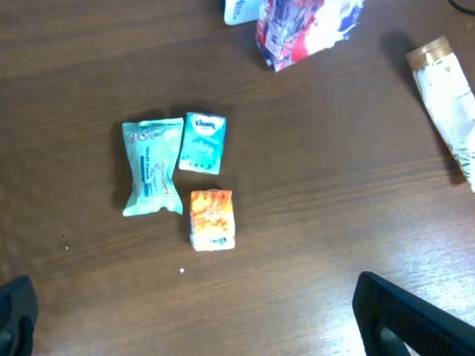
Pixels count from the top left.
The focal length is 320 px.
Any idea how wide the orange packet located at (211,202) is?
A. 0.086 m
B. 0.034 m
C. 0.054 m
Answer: C.
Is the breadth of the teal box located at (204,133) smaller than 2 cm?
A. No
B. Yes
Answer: A.
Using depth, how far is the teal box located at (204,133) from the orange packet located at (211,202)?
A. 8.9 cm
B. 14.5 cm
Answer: A.
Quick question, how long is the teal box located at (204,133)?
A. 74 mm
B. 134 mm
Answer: A.
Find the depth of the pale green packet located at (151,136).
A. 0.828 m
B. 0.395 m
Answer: B.
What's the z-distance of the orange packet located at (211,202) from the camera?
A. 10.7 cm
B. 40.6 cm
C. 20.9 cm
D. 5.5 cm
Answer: B.
